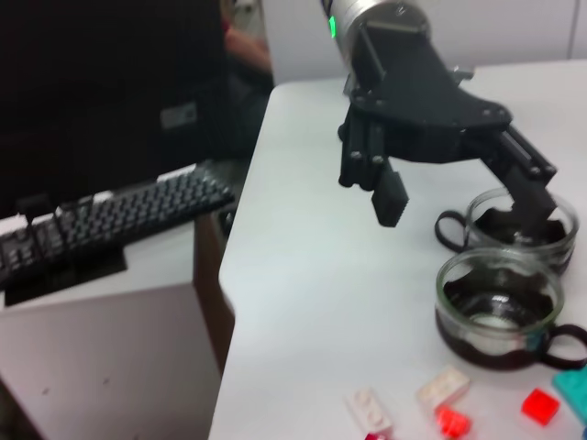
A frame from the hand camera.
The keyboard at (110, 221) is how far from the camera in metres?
~0.887 m

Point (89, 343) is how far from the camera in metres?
~0.810 m

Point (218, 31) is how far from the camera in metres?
~0.744 m

